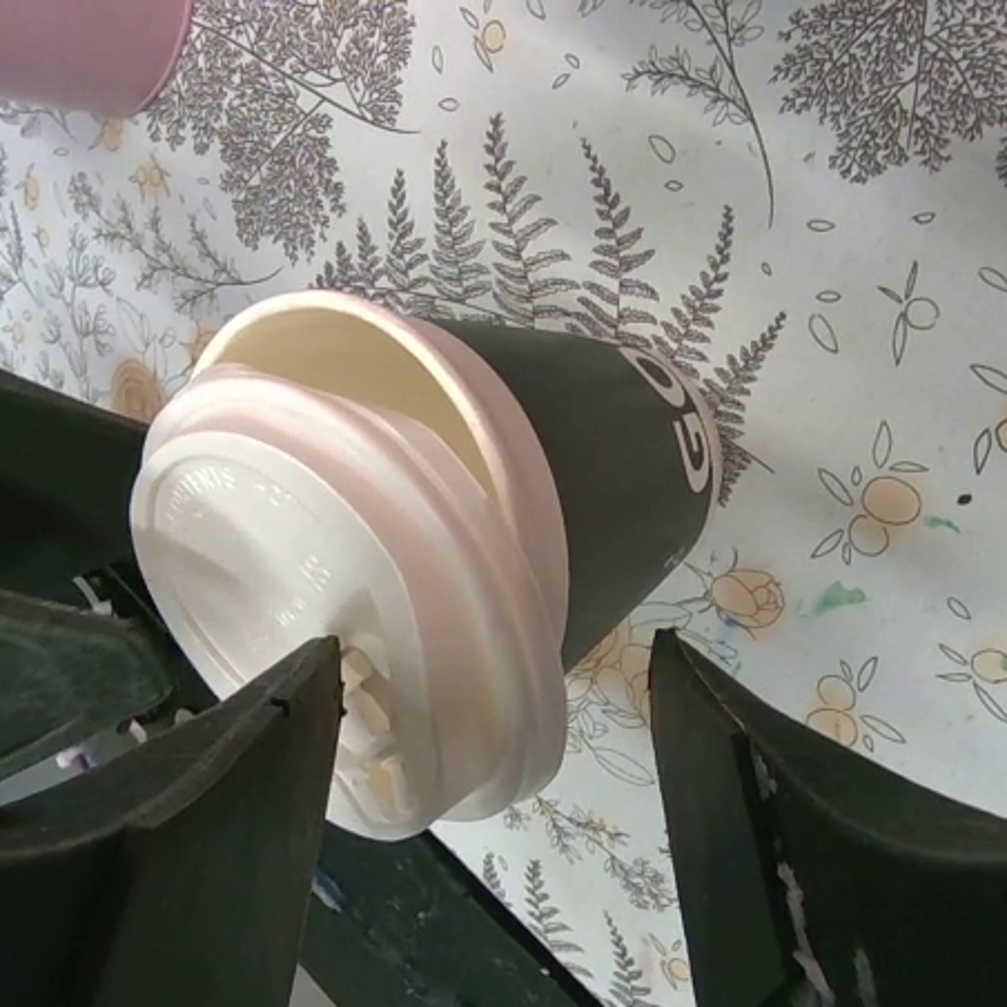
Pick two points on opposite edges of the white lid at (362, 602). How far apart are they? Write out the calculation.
Real size: about 8.6 cm
Edge pixels: (176, 397), (533, 792)
Size in the image = sqrt((533 - 176)^2 + (792 - 397)^2) = 532 px
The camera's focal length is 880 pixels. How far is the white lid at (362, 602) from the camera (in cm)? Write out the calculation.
Distance from the camera = focal length * real size / size in the image = 880 * 8.6 / 532 = 14.2 cm
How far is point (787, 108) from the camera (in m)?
0.19
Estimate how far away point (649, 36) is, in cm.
20.5
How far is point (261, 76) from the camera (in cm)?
27.9
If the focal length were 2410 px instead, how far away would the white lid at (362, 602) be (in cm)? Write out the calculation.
Distance from the camera = focal length * real size / size in the image = 2410 * 8.6 / 532 = 39.0 cm
